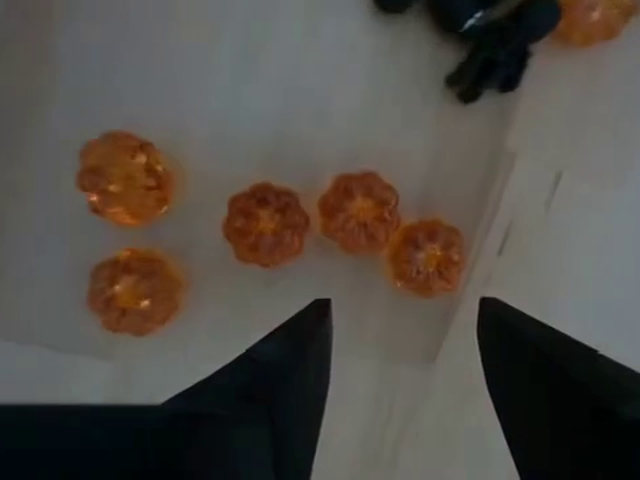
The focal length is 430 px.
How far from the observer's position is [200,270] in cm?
12.5

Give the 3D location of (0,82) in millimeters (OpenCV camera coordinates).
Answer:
(-79, -39, 115)

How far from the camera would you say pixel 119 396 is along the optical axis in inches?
5.09

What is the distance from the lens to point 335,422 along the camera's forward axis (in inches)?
5.38

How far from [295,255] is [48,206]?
0.066m

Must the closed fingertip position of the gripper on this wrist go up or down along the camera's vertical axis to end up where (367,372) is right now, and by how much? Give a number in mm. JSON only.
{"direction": "down", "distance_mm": 22}

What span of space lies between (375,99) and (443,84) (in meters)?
0.021

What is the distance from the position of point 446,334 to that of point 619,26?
10.2 cm

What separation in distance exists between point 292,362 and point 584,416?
1.76 inches

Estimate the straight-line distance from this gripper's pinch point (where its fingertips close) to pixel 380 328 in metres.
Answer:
0.027

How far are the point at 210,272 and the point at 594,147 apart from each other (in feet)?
0.406

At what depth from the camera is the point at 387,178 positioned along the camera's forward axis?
12.6 cm

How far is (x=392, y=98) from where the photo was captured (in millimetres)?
123

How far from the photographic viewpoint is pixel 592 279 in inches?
5.39

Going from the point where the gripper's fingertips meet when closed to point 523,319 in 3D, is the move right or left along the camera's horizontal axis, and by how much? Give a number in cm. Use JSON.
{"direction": "right", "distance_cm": 2.3}

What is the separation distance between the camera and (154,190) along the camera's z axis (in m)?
0.116

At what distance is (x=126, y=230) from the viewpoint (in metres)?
0.122

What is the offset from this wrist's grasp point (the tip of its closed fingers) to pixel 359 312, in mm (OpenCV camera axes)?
(-8, 3, 24)

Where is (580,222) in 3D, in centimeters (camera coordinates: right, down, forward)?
(8.4, -0.6, 13.4)

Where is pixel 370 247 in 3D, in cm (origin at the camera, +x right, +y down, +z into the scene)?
(1.5, 0.2, 12.4)

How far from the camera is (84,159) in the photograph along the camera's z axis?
113mm

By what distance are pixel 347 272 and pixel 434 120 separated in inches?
2.02
